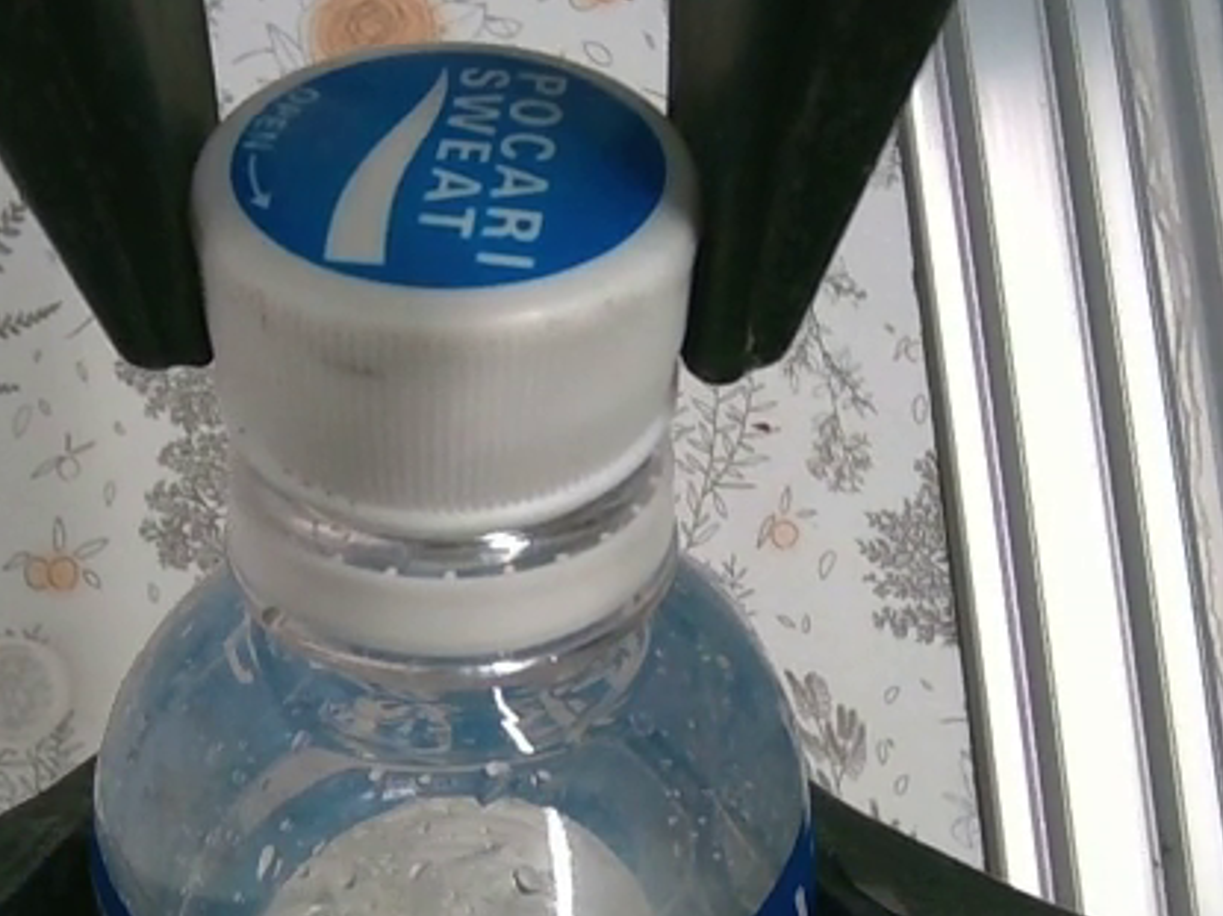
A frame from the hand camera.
Prompt: Measure the width of the white ribbed cap seen at (446, 231) from the image. [centimeters] A rough figure will do. Tell me briefly.
Response: Something like 3 cm.

Prompt: How far is the bottle seen at (455, 849) from where the picture was taken, in centimeters? A rough figure will do. Tell me briefly.
Response: About 8 cm.

Prompt: Kindly provide the distance between the bottle seen at (455, 849) and the white ribbed cap seen at (446, 231). [centimeters] A rough figure will do. Tell me briefly.
Response: About 4 cm.

